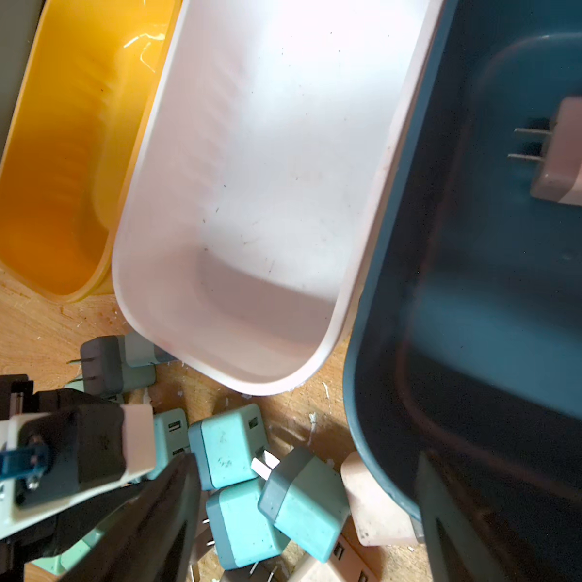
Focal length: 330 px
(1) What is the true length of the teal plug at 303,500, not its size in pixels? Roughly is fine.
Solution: ~63mm.
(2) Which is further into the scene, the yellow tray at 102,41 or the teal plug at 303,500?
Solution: The yellow tray.
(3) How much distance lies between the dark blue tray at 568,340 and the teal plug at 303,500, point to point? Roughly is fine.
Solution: ~158mm.
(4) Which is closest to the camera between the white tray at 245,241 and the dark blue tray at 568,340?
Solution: The dark blue tray.
